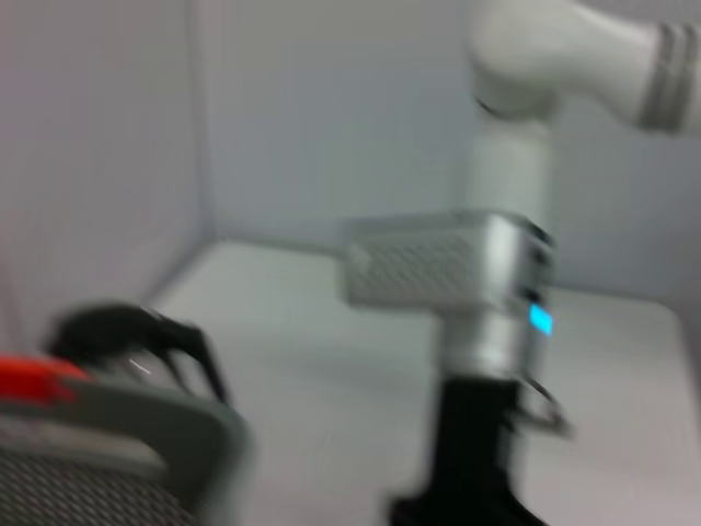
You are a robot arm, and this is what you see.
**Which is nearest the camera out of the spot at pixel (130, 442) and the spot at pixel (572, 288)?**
spot at pixel (130, 442)

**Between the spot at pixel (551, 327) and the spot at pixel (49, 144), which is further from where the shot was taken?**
spot at pixel (551, 327)

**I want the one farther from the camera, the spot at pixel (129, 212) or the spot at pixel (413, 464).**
spot at pixel (129, 212)

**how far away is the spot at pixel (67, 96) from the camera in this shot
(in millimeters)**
583

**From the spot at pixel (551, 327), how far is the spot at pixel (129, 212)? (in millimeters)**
478

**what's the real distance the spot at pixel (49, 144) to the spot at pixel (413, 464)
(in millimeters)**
411

